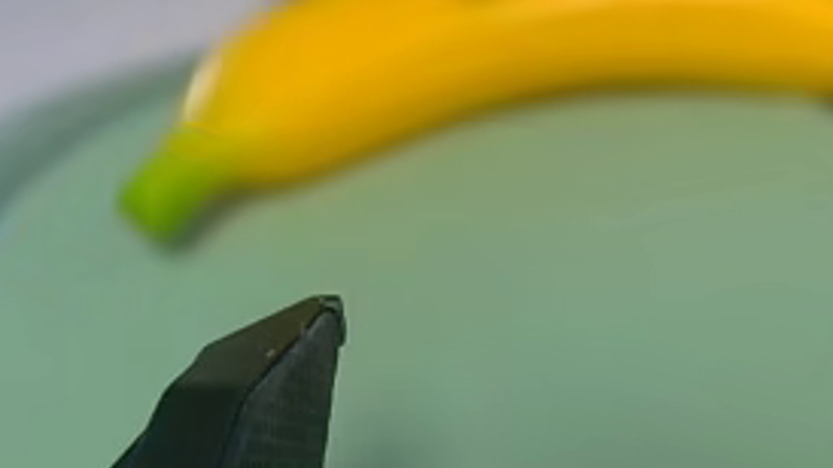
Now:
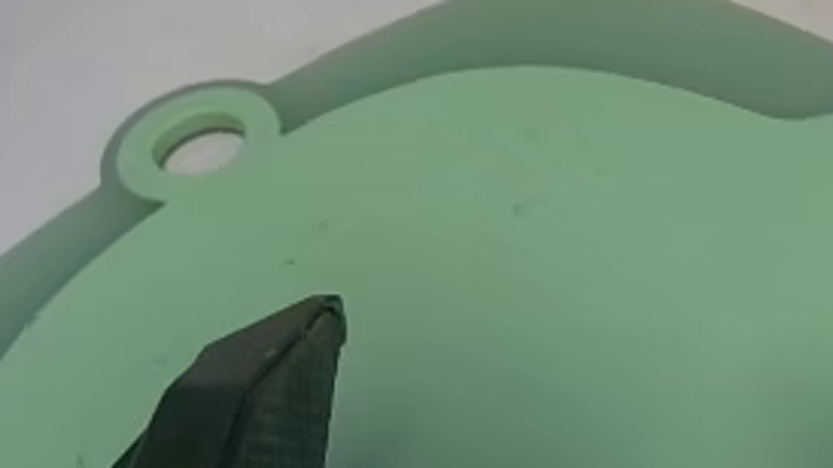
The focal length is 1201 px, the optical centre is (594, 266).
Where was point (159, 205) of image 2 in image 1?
hidden
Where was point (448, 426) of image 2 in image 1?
[420, 284]
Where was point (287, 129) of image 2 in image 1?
hidden
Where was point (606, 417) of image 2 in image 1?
[562, 318]
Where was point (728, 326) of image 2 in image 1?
[718, 281]
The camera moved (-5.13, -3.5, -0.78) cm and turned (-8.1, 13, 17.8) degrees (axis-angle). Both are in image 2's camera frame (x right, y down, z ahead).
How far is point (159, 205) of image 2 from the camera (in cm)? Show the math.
Same point in image 1: hidden, so can't triangulate
Depth ≈ 24.6 cm
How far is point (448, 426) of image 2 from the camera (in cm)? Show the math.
Same point in image 1: (420, 284)
Lens distortion: small
Corrected for the turn = (420, 284) rotated by (8.1, -13, -17.8) degrees = (118, 212)
Parallax in x = 118 − 448 = -330 px
Pixels from centre = 118 − 594 = -476 px
Depth = (focal length × move right − pixels from centre × move ahead) ÷ parallax = (1201 × (-5.13) − (-476) × (-0.78)) ÷ (-330) = (-6161.13 − 371.28) ÷ (-330) = -6532.41 ÷ (-330) = 19.8 cm
